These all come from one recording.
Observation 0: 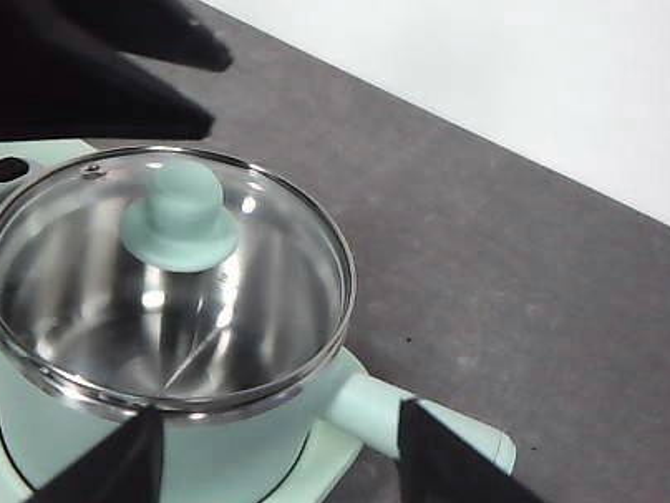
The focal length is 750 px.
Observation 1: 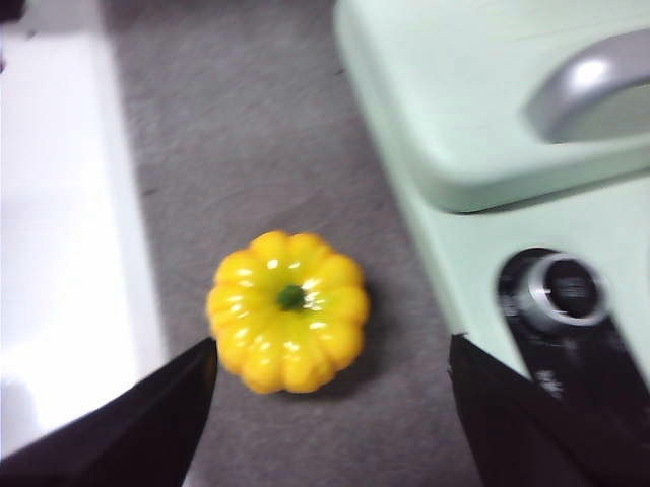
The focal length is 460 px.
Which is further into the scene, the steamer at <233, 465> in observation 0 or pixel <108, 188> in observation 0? Pixel <108, 188> in observation 0 is the farther one.
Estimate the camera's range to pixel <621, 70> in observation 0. Its depth is about 65.3 centimetres.
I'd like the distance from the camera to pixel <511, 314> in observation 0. 55.9 centimetres or so.
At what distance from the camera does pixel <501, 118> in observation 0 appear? That's 72.8 centimetres.
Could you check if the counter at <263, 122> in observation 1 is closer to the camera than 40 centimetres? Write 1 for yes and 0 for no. 1
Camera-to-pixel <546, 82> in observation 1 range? It's roughly 19.5 centimetres from the lens.
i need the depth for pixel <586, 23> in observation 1 Approximately 23.4 centimetres.
